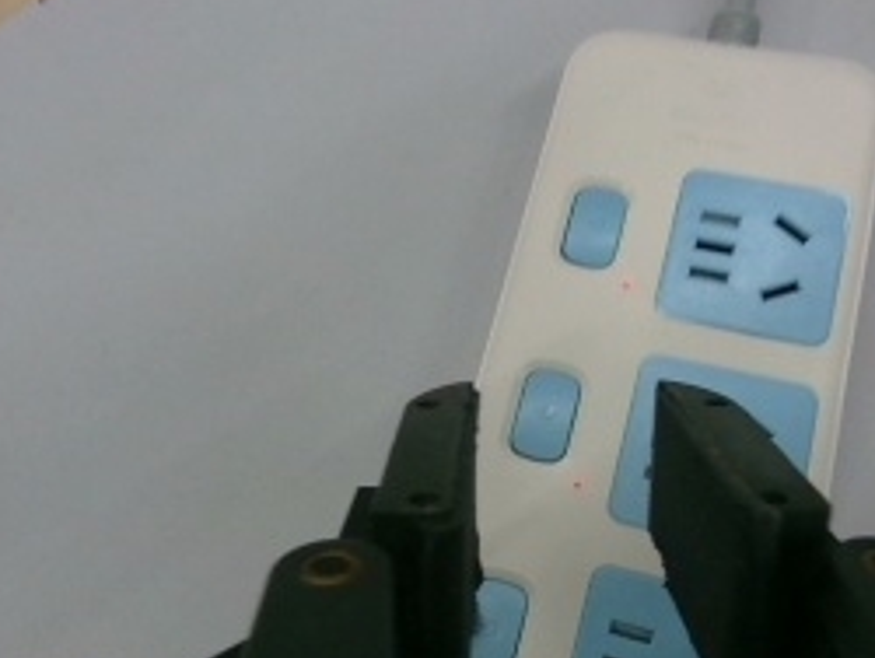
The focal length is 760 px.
### What length does the small blue switch have? Round it.
around 2 centimetres

### Tell me the distance from the camera to the small blue switch. Round it.
around 15 centimetres

### How wide must the gripper open to fit around the small blue switch? Round it.
around 1 centimetre

